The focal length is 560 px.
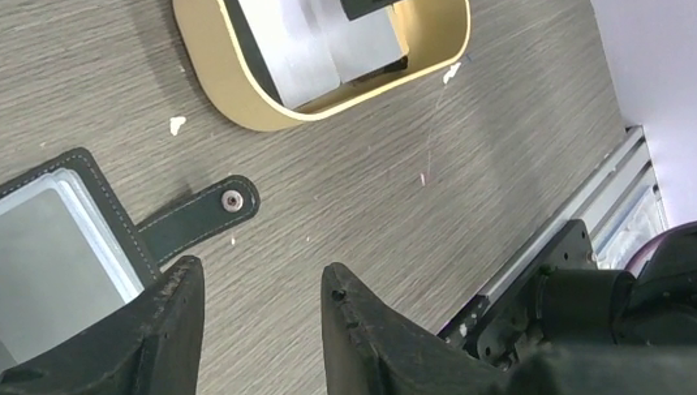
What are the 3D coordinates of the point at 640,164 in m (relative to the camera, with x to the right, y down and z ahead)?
(0.315, -0.035, 0.662)

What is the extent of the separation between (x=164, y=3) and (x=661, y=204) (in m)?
0.63

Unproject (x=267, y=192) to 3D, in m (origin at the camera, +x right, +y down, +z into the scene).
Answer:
(-0.043, -0.003, 0.292)

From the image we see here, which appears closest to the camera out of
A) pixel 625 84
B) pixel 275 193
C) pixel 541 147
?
pixel 275 193

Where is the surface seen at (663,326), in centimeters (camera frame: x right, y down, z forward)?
(19.1, 7.9, 37.1)

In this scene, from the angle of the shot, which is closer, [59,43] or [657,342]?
[59,43]

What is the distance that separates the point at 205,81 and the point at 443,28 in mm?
173

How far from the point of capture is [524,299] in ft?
1.46

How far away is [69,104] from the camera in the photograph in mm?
221

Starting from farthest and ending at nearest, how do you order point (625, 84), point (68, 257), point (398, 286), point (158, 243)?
point (625, 84) → point (398, 286) → point (158, 243) → point (68, 257)

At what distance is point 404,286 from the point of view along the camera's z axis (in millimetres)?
363

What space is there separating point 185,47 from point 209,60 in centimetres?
2.3

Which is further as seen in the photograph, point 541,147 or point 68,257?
point 541,147

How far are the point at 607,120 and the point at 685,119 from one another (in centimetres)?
9.4

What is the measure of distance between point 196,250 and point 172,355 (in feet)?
0.55

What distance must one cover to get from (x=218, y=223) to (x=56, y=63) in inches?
3.79

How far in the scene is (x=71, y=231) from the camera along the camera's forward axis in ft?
0.68

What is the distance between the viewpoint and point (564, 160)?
1.771 ft

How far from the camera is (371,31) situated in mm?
334

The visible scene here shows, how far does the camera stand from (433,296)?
1.259ft

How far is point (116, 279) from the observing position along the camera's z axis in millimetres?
218

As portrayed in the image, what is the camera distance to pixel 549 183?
51.5 centimetres

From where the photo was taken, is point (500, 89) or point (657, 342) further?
point (500, 89)
